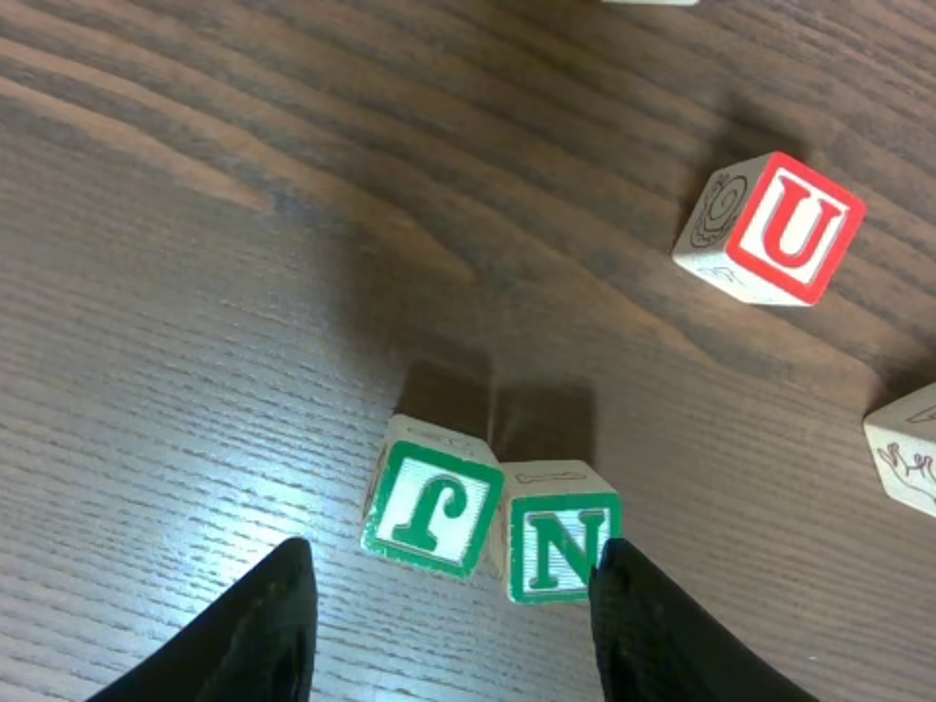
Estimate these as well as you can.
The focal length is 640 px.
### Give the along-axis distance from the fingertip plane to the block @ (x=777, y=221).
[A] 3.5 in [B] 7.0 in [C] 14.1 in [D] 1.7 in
[A] 3.5 in

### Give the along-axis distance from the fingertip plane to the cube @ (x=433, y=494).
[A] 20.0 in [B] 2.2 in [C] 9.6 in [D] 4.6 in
[B] 2.2 in

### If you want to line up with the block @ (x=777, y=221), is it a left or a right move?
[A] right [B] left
[A] right

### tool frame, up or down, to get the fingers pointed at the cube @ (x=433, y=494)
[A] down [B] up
[A] down

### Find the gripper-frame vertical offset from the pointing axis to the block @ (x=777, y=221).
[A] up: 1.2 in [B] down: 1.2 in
[A] up: 1.2 in

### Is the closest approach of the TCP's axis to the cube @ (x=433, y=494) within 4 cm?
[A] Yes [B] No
[A] Yes

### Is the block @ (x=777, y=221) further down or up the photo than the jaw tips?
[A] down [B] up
[B] up

